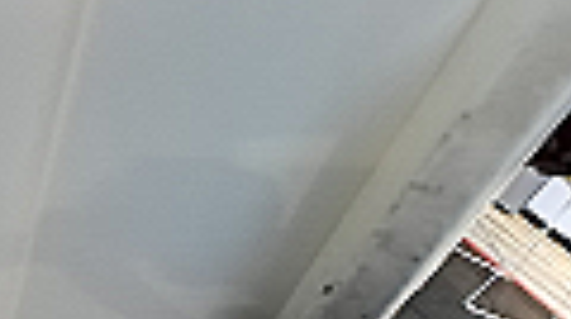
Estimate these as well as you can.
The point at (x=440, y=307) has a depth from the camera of 1.97 m.
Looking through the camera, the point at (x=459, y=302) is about 2.07 m away.
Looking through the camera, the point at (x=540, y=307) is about 2.41 m away.
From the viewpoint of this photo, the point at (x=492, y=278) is 2.45 m away.
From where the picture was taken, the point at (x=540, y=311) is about 2.35 m away.
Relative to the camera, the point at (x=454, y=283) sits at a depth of 2.20 m.
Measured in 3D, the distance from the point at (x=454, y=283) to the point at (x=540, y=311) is 0.64 m.
